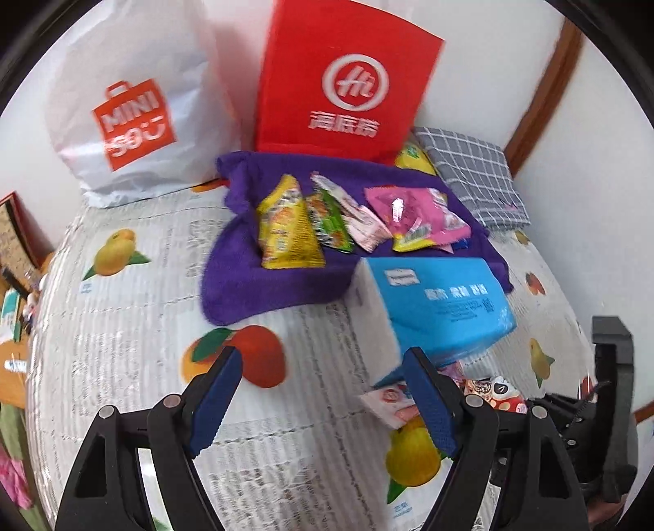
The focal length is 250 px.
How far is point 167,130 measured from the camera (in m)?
0.195

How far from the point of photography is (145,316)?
0.581 feet

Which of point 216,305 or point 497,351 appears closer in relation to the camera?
point 216,305

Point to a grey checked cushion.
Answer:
[474, 179]

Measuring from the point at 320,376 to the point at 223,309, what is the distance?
0.302ft

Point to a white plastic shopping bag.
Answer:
[135, 102]

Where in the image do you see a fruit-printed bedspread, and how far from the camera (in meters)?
[122, 326], 0.165 meters

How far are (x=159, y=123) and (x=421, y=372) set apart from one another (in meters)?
0.312

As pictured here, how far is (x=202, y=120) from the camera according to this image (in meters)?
0.210

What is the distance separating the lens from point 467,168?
42.7 centimetres

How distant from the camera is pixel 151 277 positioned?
0.199m

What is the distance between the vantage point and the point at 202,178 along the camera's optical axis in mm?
281

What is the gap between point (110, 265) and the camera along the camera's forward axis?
0.193 meters

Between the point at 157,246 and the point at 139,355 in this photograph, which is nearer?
the point at 139,355

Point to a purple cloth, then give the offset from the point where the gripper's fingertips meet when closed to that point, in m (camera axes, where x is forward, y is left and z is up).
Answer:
[261,286], offset (0.058, 0.046, 0.033)

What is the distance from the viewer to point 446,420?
66mm

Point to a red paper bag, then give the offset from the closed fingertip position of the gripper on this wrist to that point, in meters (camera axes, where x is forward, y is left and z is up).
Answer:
(343,77), offset (0.102, -0.026, 0.290)

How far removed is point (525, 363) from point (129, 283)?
463 millimetres

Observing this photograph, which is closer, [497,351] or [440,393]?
[440,393]

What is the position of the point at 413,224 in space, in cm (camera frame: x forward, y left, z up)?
(25.3, -9.8, 6.4)

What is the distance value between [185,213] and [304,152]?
0.181 metres

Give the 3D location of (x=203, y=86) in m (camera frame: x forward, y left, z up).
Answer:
(0.175, 0.121, 0.202)
